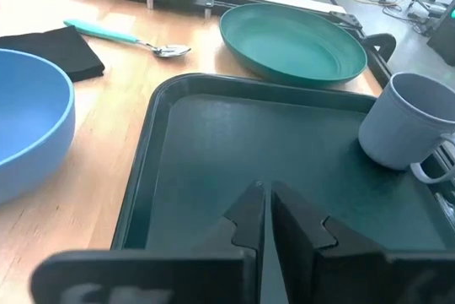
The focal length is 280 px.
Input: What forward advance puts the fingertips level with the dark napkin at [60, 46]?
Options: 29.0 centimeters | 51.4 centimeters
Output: 29.0 centimeters
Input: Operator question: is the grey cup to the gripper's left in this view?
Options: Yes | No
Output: No
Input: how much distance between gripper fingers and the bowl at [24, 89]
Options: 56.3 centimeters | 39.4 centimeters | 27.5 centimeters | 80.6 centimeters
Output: 27.5 centimeters
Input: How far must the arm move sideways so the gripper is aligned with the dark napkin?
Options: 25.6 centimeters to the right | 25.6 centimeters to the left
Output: 25.6 centimeters to the left
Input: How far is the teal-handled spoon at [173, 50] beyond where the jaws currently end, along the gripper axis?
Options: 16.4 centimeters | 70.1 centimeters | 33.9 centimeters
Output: 33.9 centimeters
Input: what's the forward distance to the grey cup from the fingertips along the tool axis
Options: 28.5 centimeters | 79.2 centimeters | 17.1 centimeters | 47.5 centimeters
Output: 17.1 centimeters
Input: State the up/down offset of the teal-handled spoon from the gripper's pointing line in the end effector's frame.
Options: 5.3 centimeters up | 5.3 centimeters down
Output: 5.3 centimeters up
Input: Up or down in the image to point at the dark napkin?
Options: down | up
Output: up
